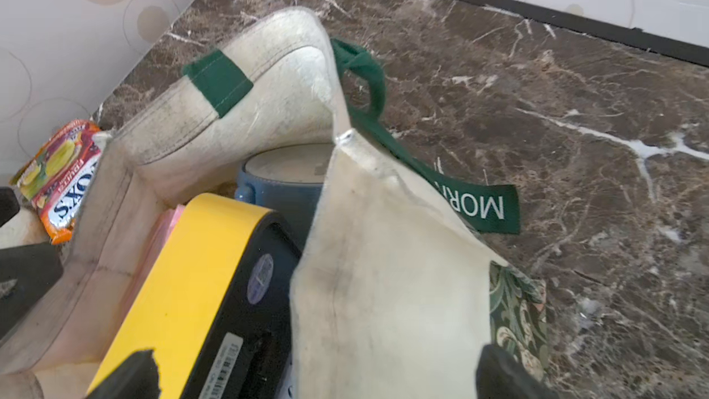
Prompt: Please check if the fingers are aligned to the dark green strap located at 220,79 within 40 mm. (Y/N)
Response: N

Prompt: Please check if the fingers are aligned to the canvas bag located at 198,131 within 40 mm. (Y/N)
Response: N

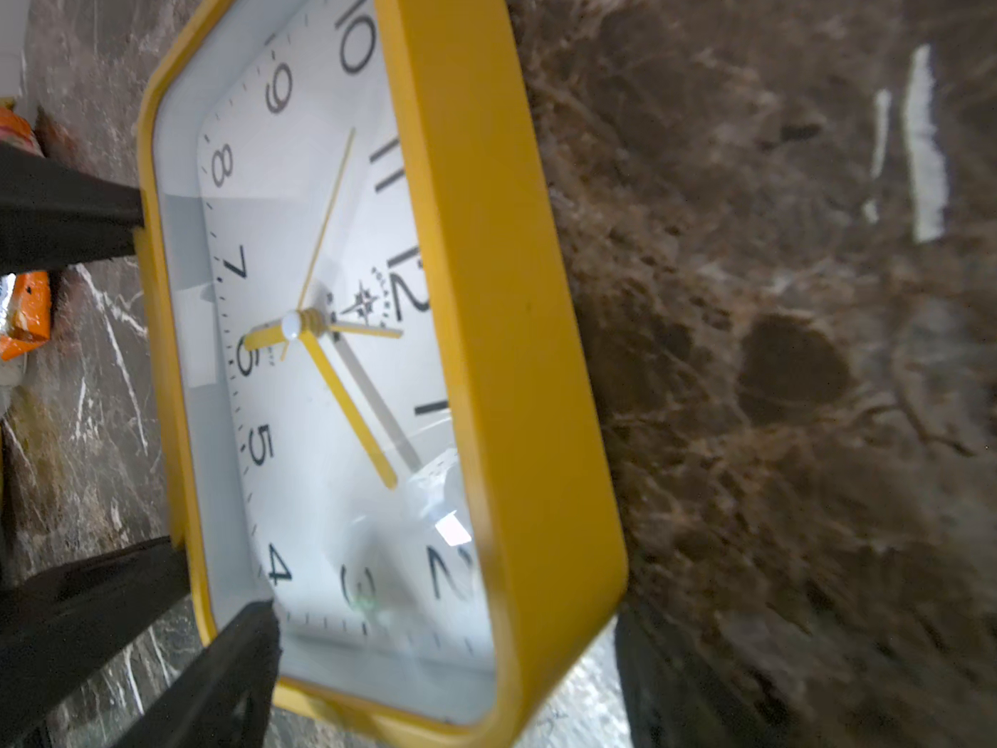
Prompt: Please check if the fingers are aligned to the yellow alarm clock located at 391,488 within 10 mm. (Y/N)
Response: N

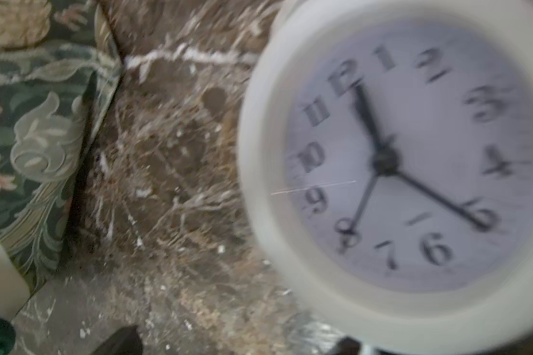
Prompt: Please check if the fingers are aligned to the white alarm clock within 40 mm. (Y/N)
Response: N

